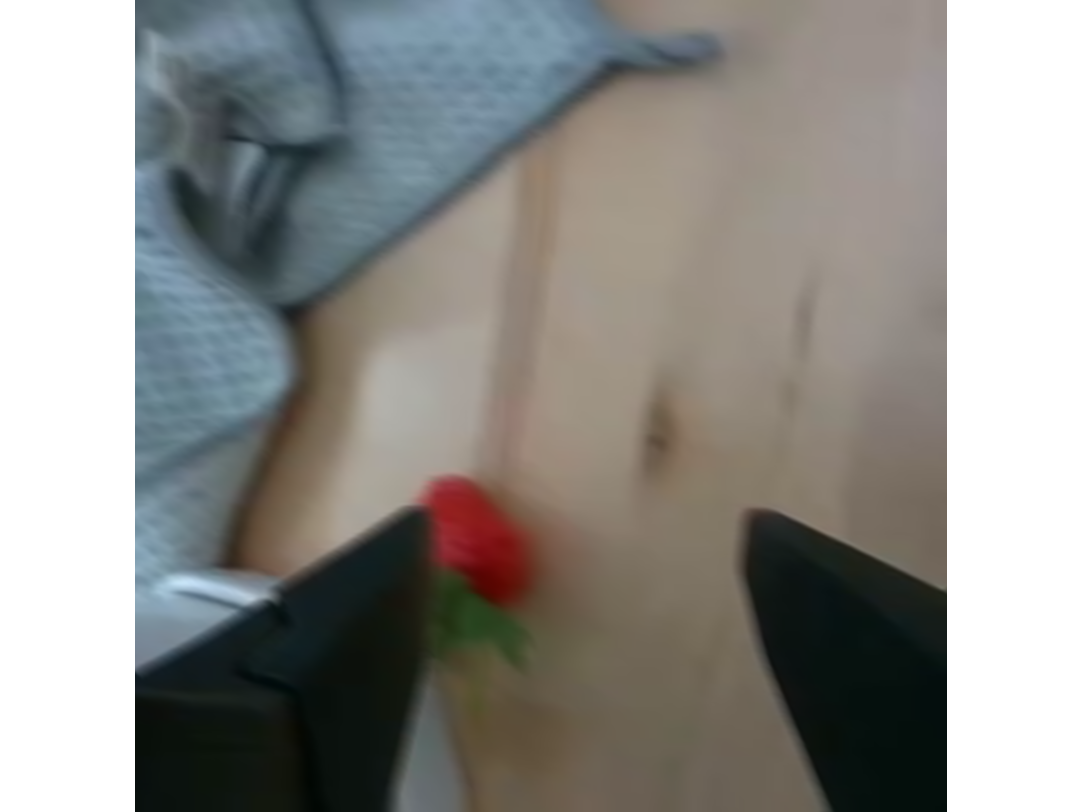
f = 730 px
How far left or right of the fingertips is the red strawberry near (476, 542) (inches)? 0.9 inches left.
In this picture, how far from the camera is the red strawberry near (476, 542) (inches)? 7.2 inches.
